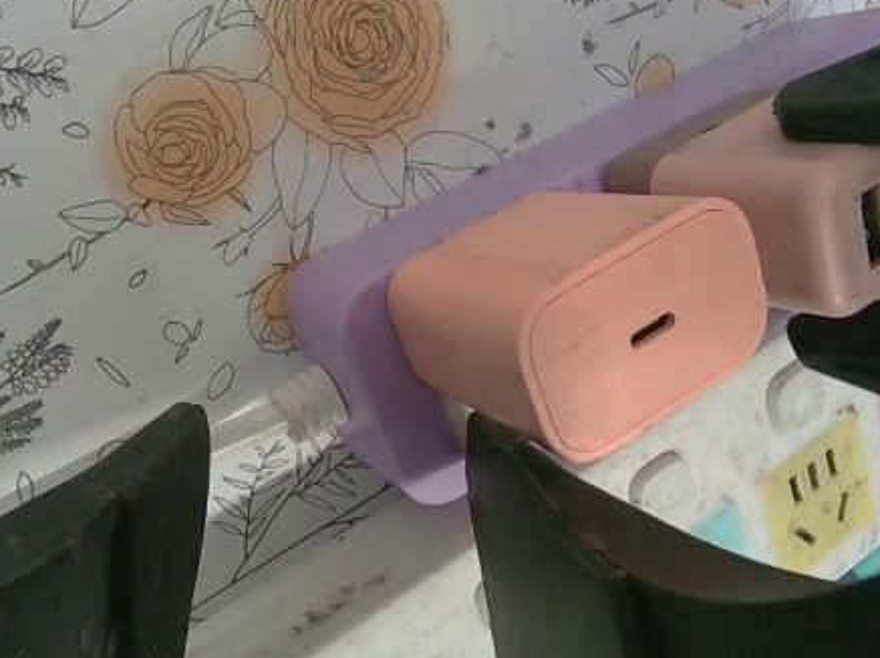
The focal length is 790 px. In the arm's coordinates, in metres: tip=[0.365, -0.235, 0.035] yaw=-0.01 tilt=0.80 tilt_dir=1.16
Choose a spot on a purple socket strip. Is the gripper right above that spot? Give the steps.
Purple socket strip: pixel (347, 320)
Spot straight below the gripper: (319, 413)
Offset right in the picture ≈ 0.000 m
Offset up in the picture ≈ 0.021 m
Picture right, in the arm's axes = (cos(yaw), sin(yaw)) = (cos(-0.01), sin(-0.01)) = (1.000, -0.010)
Picture up, in the arm's axes = (-sin(yaw), cos(yaw)) = (0.010, 1.000)
Move = offset right × picture right + offset up × picture up = 0.000 × (1.000, -0.010) + 0.021 × (0.010, 1.000) = (0.000, 0.021) m
Goal = tip + move = (0.365, -0.235) + (0.000, 0.021) = (0.365, -0.214) m
Length of the move = √(0.000² + 0.021²) = 0.021 m
Lined up (within 0.02 m)? 0.021 ≥ 0.02, so no
